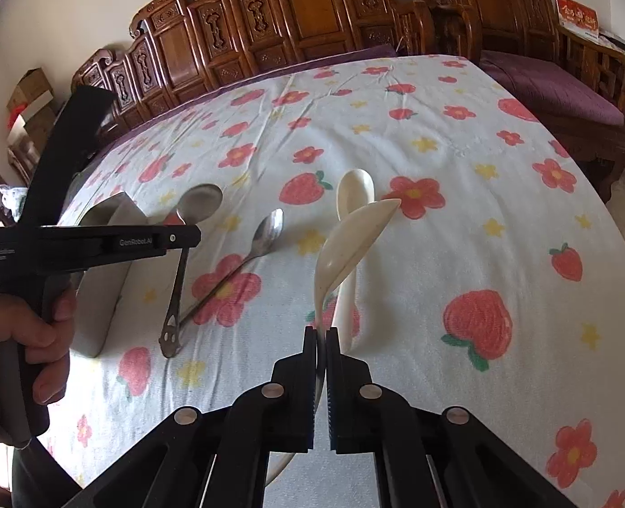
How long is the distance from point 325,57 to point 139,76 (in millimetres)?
1042

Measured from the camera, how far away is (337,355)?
95mm

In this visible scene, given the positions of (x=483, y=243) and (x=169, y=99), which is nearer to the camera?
(x=483, y=243)

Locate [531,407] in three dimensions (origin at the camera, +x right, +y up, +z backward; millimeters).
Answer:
(131, -90, -108)

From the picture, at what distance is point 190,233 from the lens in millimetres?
215

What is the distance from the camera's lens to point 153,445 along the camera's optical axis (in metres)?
0.050

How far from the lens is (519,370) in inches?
4.89

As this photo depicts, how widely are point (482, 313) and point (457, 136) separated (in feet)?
0.703

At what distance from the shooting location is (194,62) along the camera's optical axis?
105.8 centimetres

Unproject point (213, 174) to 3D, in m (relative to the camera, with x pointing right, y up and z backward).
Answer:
(-0.133, 0.107, -0.346)

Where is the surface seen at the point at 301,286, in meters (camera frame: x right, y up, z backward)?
(-0.008, -0.024, -0.205)

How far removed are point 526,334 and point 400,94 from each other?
14.66 inches

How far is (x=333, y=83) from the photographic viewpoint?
44.8 centimetres

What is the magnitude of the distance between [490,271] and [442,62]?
0.519 meters

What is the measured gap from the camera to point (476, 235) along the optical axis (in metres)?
0.189

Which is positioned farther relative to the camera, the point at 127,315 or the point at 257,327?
the point at 127,315

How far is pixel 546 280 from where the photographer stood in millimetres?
149

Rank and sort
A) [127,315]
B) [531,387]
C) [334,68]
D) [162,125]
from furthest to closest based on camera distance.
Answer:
[162,125] → [334,68] → [127,315] → [531,387]

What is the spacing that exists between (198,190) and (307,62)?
1.059 meters

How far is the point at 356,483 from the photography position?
0.116m

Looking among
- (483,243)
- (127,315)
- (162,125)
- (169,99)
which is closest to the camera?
(483,243)

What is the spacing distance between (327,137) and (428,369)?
28.1cm

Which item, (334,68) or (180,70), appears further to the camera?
(180,70)
